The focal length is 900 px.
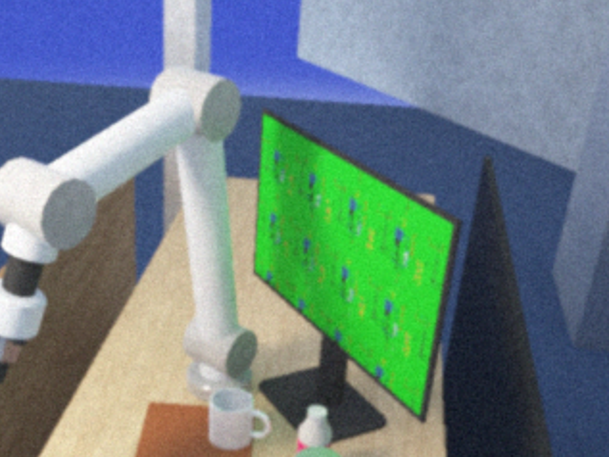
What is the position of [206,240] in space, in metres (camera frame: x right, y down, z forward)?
(-0.166, 0.021, 1.526)

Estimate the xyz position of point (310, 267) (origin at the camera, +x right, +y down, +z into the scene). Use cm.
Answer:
(0.9, 7.2, 164.8)

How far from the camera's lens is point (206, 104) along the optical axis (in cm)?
137.3

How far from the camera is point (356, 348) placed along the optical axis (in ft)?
5.103

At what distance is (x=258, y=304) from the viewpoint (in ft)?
6.703

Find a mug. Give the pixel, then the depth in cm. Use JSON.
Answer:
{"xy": [233, 425], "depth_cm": 153.2}

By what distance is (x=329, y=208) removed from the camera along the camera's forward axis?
1.561m

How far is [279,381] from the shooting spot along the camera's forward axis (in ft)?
5.738

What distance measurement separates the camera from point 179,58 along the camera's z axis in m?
2.359

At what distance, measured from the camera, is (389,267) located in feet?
4.719

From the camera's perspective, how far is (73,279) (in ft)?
7.434
